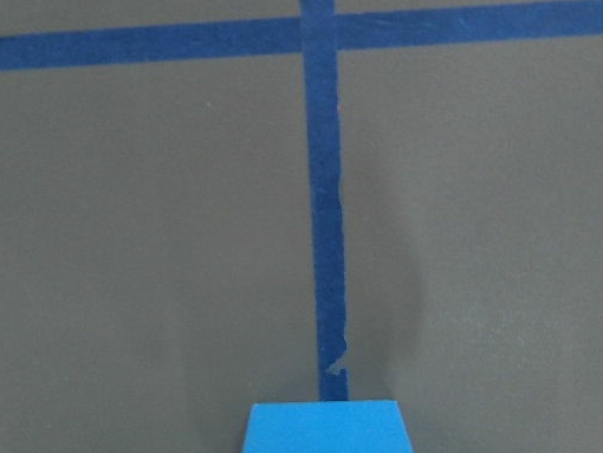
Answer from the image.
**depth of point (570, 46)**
18.3 cm.

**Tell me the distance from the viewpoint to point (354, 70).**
18.3 cm.

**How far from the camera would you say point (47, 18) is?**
17.8 cm.

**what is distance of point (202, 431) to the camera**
20.2 cm.

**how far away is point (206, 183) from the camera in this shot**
18.8 cm.

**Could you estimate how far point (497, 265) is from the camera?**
19.6 cm.

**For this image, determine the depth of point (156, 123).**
18.4 cm.

